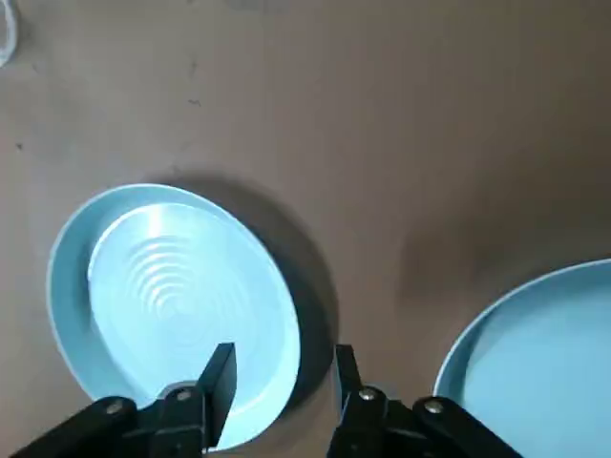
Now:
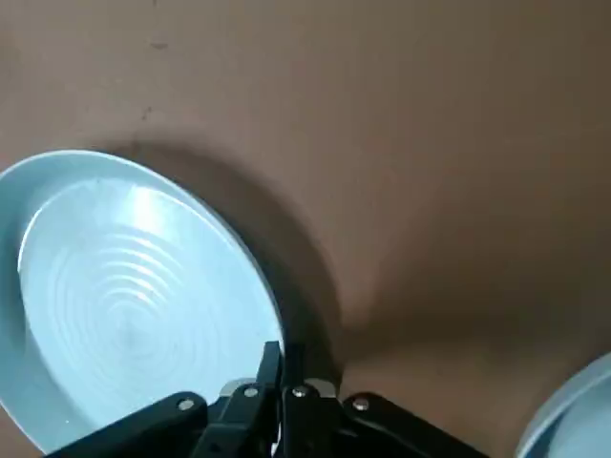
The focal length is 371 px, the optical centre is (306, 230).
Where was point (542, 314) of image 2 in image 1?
[455, 278]
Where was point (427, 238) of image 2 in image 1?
[378, 229]
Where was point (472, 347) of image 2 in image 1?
[411, 304]
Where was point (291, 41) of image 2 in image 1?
[285, 100]
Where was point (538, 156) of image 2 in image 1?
[444, 175]
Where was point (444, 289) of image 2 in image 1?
[391, 264]
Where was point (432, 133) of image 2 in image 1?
[378, 160]
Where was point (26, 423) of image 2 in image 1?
[84, 381]
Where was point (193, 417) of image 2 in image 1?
on the gripper
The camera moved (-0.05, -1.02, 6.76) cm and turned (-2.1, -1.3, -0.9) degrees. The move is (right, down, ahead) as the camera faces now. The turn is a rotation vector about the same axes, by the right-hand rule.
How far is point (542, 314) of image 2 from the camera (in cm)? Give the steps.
Match in image 1: (455, 278)
Lens distortion: small
Corrected for the turn = (455, 278) rotated by (2.1, 1.3, 0.9) degrees = (464, 267)
Shift in x = 464 - 542 = -78 px
Pixels from centre = 464 - 306 = 158 px
Depth = (focal length * move right - pixels from centre * move ahead) / shift = (371 * (-0.05) - 158 * 6.76) / (-78) = (-18.55 - 1068.08) / (-78) = -1086.63 / (-78) = 13.9 cm
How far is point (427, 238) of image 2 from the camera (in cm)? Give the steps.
Match in image 1: (378, 229)
Lens distortion: small
Corrected for the turn = (378, 229) rotated by (2.1, 1.3, 0.9) degrees = (387, 217)
Shift in x = 387 - 427 = -40 px
Pixels from centre = 387 - 306 = 81 px
Depth = (focal length * move right - pixels from centre * move ahead) / shift = (371 * (-0.05) - 81 * 6.76) / (-40) = (-18.55 - 547.56) / (-40) = -566.11 / (-40) = 14.2 cm
